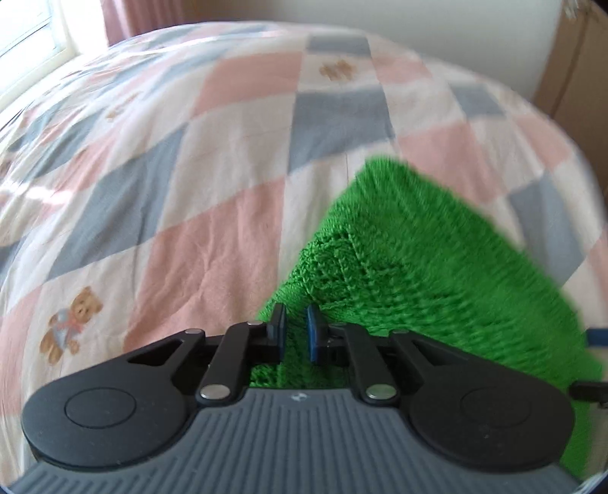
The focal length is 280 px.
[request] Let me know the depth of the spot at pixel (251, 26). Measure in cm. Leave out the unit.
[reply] 61.8
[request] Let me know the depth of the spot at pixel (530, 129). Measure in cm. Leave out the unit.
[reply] 34.6
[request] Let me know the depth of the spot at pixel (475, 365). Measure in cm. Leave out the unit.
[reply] 6.3
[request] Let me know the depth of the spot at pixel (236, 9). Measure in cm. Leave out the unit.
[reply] 139.6
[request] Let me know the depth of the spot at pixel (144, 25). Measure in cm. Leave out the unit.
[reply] 108.7
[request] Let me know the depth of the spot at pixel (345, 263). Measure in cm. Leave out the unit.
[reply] 15.9
